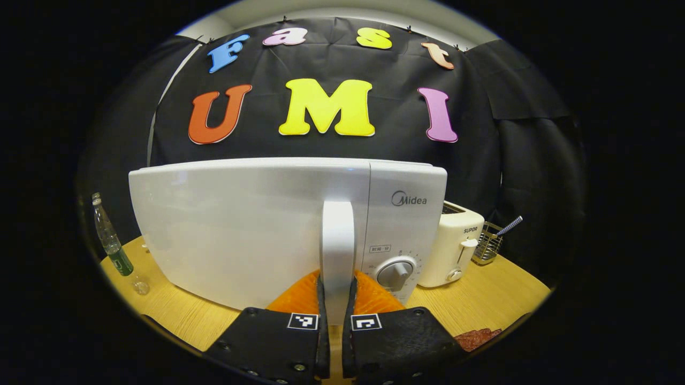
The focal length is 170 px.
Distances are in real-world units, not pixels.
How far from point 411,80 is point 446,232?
0.74 m

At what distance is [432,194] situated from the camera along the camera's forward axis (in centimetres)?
12.4

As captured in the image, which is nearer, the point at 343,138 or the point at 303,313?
the point at 303,313

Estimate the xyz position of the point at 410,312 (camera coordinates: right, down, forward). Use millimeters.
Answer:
(35, 68, 63)

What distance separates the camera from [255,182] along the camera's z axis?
0.11 metres

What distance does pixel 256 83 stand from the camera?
1.610 ft

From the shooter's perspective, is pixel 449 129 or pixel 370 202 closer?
pixel 370 202

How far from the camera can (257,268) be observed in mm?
128

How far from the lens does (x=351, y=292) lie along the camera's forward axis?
9.4 centimetres

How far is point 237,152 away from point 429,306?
0.74 meters

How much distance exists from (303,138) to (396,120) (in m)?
0.35

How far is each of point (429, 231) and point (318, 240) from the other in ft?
0.31

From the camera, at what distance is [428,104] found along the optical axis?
1.805 feet

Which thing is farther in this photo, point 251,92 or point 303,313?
point 251,92

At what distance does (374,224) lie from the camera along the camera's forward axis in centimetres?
12.6

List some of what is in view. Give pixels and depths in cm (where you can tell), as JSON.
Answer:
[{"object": "cream toaster", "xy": [455, 246], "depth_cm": 21.7}, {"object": "white microwave oven", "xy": [406, 214], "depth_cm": 12.6}, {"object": "green label", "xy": [121, 262]}, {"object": "wooden table", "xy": [497, 294]}, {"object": "control dial", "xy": [394, 274], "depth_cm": 13.4}, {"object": "microwave door handle", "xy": [338, 246], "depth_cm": 9.6}]

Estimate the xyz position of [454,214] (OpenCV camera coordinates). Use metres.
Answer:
(0.197, 0.037, 0.251)

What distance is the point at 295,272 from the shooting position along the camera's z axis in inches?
5.13
